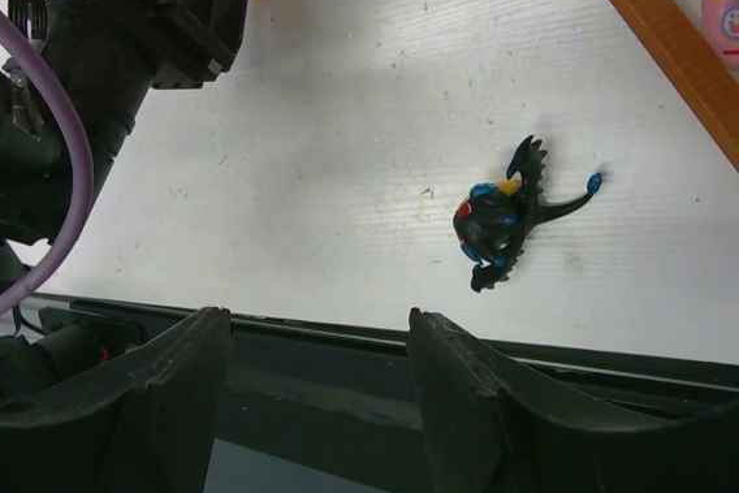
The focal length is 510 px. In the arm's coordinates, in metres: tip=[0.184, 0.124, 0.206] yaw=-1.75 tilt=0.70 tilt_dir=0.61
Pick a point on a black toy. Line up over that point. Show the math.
Black toy: at (498, 221)
Where the gripper would land: (487, 132)
Gap right in the picture ≈ 0.024 m
Gap up in the picture ≈ -0.033 m
Picture right, in the arm's axes = (cos(yaw), sin(yaw)) = (cos(-1.75), sin(-1.75)) = (-0.178, -0.984)
Picture up, in the arm's axes = (-sin(yaw), cos(yaw)) = (0.984, -0.178)
Move = gap right × picture right + gap up × picture up = 0.024 × (-0.178, -0.984) + (-0.033) × (0.984, -0.178) = (-0.037, -0.018) m
New position = tip + move = (0.184, 0.124) + (-0.037, -0.018) = (0.147, 0.106) m
Distance to move = √((-0.037)² + (-0.018)²) = 0.041 m
Lined up already (within 0.02 m)? 0.041 ≥ 0.02, so no
